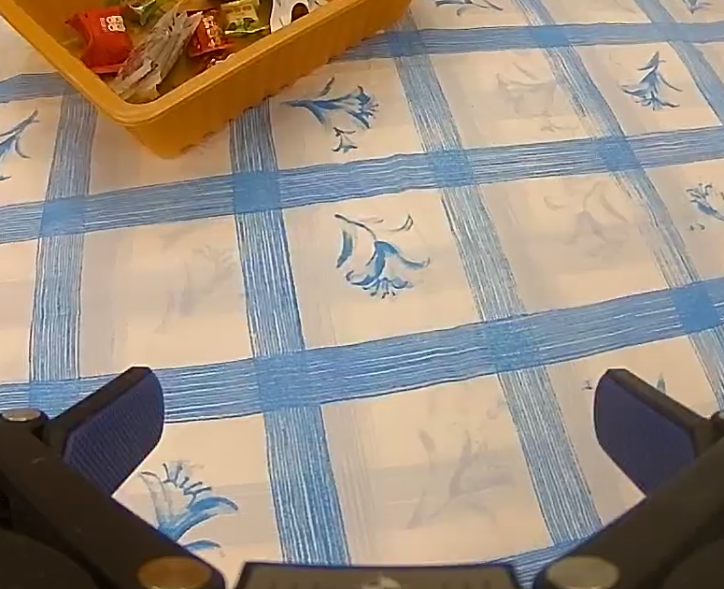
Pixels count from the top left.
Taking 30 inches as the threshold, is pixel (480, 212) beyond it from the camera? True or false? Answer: false
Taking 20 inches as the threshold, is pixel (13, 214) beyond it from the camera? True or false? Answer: false
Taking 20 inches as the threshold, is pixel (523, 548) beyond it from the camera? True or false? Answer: false
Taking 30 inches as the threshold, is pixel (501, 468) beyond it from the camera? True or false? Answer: false
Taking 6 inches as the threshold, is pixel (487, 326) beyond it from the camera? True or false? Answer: true
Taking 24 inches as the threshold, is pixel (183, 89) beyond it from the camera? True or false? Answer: false
